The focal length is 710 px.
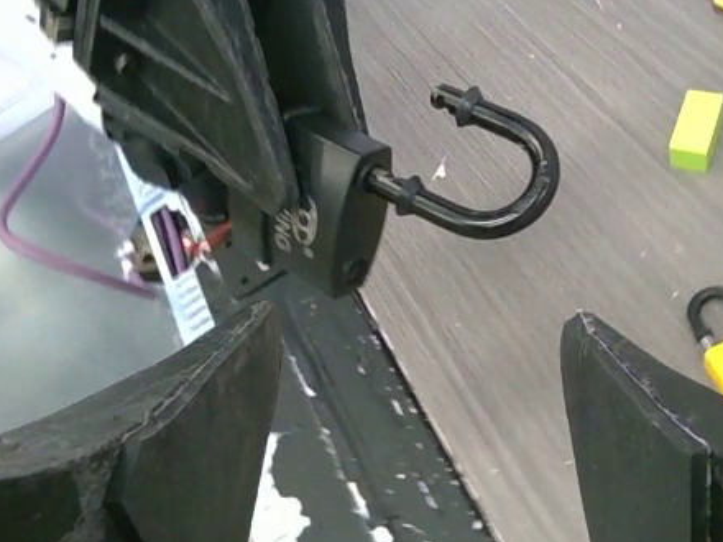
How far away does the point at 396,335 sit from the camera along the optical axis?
490 mm

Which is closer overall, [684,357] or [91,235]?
[684,357]

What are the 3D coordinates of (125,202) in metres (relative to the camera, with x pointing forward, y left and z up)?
(0.644, 0.205, 0.061)

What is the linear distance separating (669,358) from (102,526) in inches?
15.83

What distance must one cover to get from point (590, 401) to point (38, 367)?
0.559m

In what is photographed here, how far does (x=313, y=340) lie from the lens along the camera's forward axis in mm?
510

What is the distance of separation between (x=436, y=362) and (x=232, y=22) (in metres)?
0.309

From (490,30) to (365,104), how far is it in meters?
0.124

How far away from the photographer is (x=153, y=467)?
85 millimetres

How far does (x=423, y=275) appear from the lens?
504mm

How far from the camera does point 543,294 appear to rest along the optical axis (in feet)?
1.518

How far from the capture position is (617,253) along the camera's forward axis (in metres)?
0.457

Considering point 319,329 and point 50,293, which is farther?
point 50,293

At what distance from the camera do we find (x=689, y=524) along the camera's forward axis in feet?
0.243

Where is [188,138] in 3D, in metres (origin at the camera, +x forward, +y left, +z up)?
(0.232, 0.055, 0.043)

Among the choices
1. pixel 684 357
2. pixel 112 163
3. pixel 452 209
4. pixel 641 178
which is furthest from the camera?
pixel 112 163

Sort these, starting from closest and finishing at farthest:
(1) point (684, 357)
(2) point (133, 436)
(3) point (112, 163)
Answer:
1. (2) point (133, 436)
2. (1) point (684, 357)
3. (3) point (112, 163)

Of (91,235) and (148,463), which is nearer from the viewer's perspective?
(148,463)

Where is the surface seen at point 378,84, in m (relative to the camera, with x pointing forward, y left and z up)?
(0.606, -0.016, 0.161)

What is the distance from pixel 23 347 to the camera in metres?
0.608

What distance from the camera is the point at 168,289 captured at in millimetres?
578

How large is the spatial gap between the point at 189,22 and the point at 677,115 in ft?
1.277

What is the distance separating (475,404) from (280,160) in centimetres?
27.7
